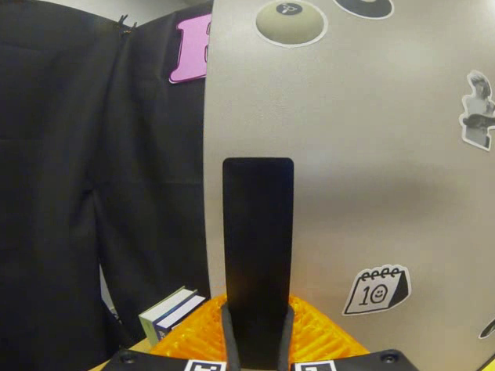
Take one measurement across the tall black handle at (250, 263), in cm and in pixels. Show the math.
Real size ~ 3.0 cm
Opposite edges: (225, 263), (290, 263)
Size in pixels = 290 - 225 = 65 px
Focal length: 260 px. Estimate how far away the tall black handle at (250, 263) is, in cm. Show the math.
Distance from the camera = focal length * real size / size in pixels = 260 * 3.0 / 65 = 12.0 cm
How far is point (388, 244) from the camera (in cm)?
13.7
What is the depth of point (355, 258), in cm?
14.0
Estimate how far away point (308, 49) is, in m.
0.13
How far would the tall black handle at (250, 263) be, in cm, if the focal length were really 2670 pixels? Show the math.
Distance from the camera = focal length * real size / size in pixels = 2670 * 3.0 / 65 = 123.2 cm
